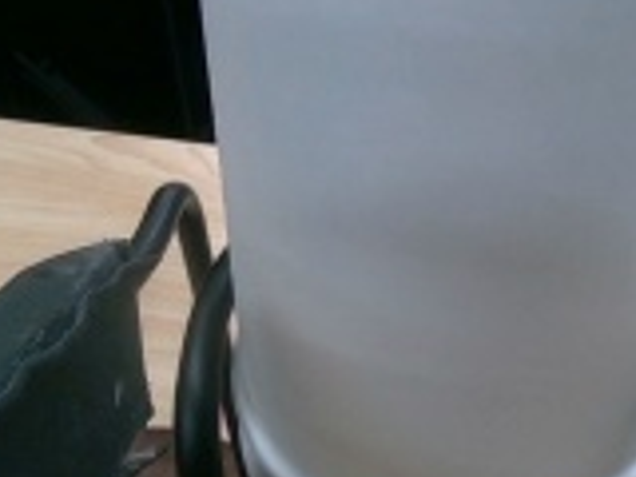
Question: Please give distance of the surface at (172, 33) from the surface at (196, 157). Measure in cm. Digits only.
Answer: 96.4

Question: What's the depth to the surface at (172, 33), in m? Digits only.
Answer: 1.344

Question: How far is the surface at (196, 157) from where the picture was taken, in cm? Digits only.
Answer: 43.3

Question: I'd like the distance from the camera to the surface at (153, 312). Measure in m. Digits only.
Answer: 0.346

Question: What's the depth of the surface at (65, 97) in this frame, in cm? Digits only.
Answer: 147.4

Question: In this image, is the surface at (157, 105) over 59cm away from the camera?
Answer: Yes

